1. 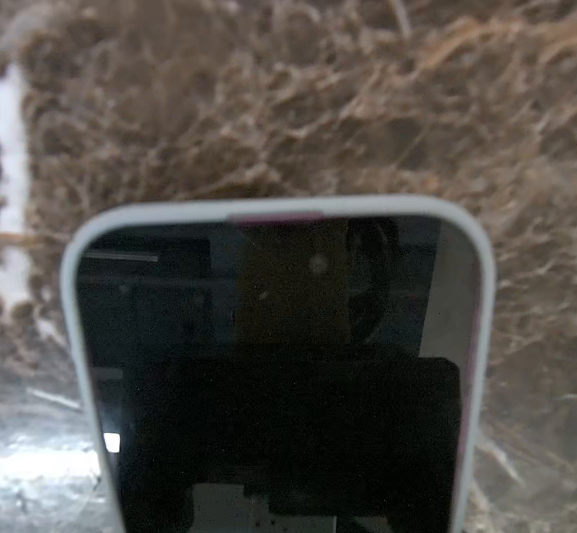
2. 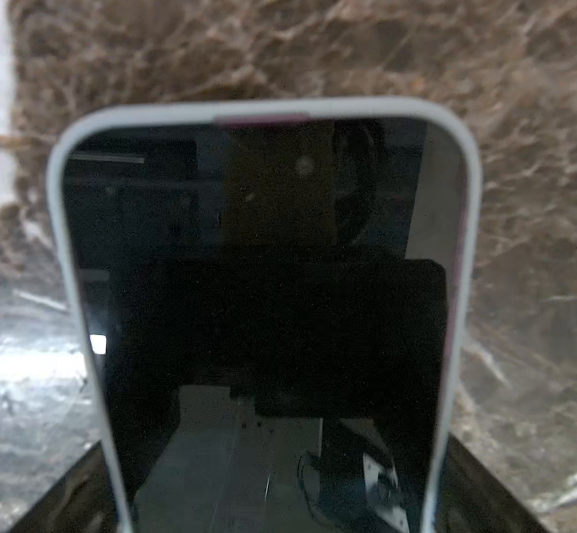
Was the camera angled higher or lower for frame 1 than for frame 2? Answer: Higher.
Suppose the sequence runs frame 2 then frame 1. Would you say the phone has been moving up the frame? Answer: No.
